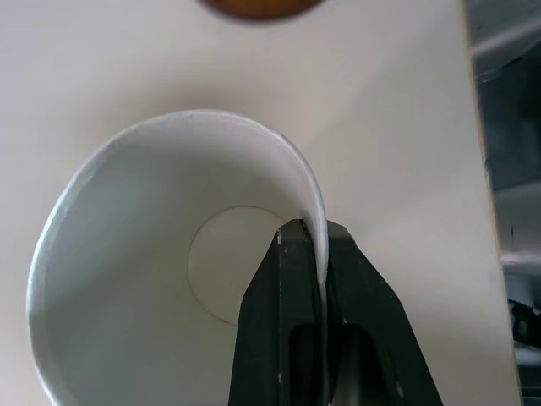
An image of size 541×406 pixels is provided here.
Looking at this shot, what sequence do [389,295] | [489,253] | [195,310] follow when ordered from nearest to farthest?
[389,295] < [195,310] < [489,253]

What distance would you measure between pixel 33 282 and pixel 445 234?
174mm

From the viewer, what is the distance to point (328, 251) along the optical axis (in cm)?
6.9

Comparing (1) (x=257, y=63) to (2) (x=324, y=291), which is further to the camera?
(1) (x=257, y=63)

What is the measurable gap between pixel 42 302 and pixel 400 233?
15.5 centimetres

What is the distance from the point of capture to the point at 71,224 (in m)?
0.073

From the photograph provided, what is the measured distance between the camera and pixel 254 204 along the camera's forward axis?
13.5 cm

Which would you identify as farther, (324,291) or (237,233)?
(237,233)

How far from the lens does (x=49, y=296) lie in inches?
2.75

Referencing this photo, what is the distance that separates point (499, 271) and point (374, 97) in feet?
0.367

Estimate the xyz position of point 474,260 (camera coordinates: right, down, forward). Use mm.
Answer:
(105, 29, 170)

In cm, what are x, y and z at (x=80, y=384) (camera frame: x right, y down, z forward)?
(-3.9, 3.7, 6.8)

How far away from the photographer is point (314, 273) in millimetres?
67

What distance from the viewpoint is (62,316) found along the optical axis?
0.234 ft

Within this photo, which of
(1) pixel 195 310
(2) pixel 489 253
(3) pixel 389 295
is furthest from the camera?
(2) pixel 489 253

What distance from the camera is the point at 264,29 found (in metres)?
0.192

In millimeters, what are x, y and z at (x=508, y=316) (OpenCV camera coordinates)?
(121, 57, 167)

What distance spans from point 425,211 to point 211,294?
4.59 inches

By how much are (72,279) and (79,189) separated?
21mm

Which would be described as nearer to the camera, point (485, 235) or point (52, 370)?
point (52, 370)

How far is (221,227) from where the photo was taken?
0.136 meters

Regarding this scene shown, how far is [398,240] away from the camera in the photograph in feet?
0.563

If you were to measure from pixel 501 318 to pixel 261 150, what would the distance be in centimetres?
16.5
